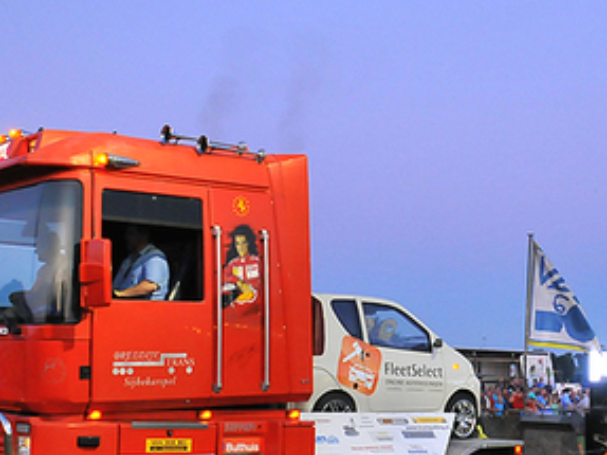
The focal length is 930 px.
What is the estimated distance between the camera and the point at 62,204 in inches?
286

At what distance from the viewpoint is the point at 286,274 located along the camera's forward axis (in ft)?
26.4

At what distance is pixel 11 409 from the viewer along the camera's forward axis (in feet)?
24.2

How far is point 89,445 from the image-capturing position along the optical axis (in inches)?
271

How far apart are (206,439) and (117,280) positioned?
143 cm

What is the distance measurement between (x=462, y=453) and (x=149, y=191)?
4.09 metres

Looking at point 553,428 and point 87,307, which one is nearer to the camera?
point 87,307

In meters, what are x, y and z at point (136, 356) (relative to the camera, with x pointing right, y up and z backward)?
(-1.25, -0.98, -7.17)

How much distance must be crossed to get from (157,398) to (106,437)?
489 millimetres

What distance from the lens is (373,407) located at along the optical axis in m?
11.0

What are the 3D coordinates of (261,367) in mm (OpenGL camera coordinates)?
(-345, -1156, -7738)

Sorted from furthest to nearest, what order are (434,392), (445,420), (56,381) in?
1. (434,392)
2. (445,420)
3. (56,381)

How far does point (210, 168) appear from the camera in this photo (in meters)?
7.91

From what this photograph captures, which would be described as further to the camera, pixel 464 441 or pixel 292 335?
pixel 464 441

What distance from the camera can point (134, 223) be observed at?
24.4 feet

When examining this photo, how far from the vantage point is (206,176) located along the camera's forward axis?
787 centimetres

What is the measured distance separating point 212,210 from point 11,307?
171 cm

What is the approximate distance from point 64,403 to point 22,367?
47cm

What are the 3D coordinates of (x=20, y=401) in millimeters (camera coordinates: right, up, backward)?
(-2074, -1288, -7078)

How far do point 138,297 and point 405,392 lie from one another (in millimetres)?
5029

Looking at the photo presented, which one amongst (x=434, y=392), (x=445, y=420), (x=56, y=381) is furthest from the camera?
(x=434, y=392)

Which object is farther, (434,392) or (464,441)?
(434,392)

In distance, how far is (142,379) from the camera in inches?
283
